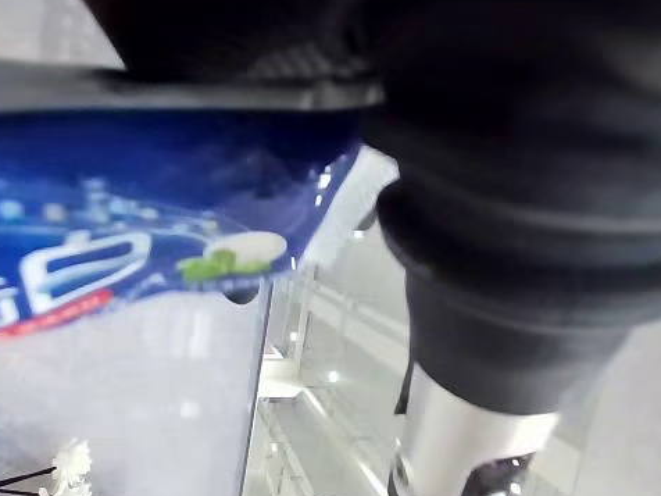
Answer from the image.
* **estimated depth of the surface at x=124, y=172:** 9.3 cm
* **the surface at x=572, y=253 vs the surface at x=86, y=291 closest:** The surface at x=86, y=291
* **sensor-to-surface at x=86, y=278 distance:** 8.6 cm
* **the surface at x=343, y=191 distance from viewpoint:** 14.9 cm
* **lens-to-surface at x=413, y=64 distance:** 11.0 cm
